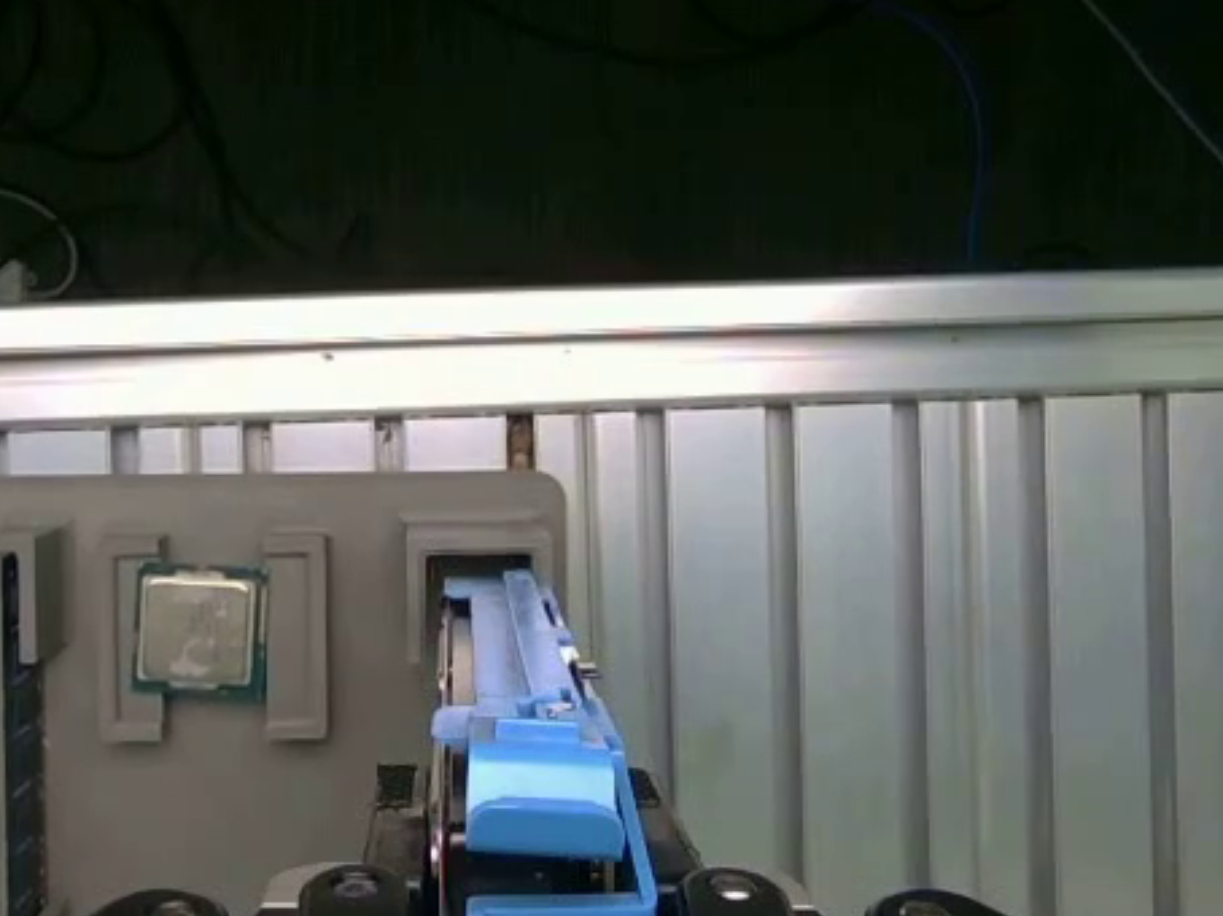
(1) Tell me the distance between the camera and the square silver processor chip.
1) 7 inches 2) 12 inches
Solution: 2
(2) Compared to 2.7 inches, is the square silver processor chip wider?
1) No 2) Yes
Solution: 1
